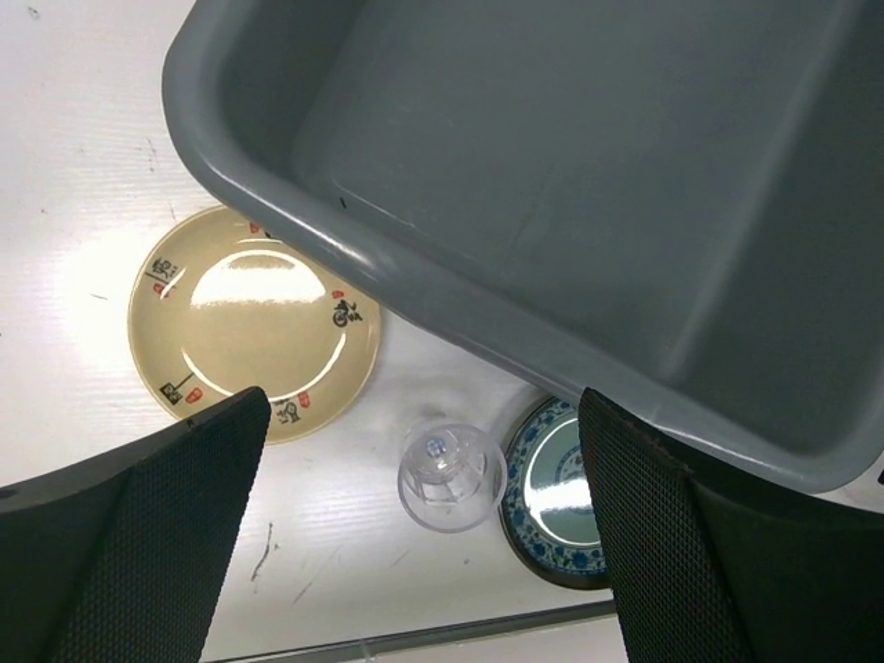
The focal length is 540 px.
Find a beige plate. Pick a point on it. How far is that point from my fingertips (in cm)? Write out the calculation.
Where the fingertips would meet: pixel (419, 397), depth ≈ 14.9 cm
Beige plate: pixel (231, 311), depth ≈ 34.2 cm
Ahead = object depth - fingertip depth = 34.2 - 14.9 = 19.3 cm
Right of the fingertips ≈ -12.7 cm
Down from the fingertips ≈ -3.2 cm
Total distance = sqrt(ahead^2 + right^2 + down^2) = sqrt(19.3^2 + (-12.7)^2 + (-3.2)^2) = 23.3 cm
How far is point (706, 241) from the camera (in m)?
0.401
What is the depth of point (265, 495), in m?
0.357
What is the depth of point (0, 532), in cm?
6.0
